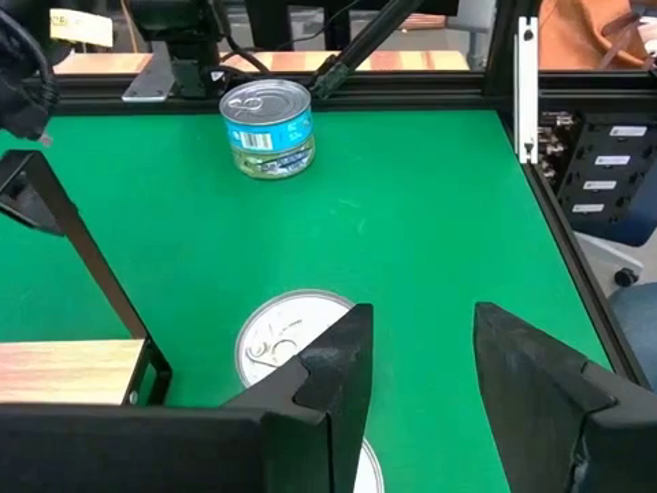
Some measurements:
Tell me the distance from the viewpoint to pixel (x=572, y=404). Roughly is fine.
=> around 59 mm
Tell me the distance from the viewpoint to pixel (x=501, y=132). Roughly is fine.
=> around 488 mm
Tell me the distance from the viewpoint to pixel (x=530, y=236). Roughly is fine.
=> around 377 mm
Tell me the distance from the viewpoint to pixel (x=178, y=19). Roughly is fine.
=> around 471 mm
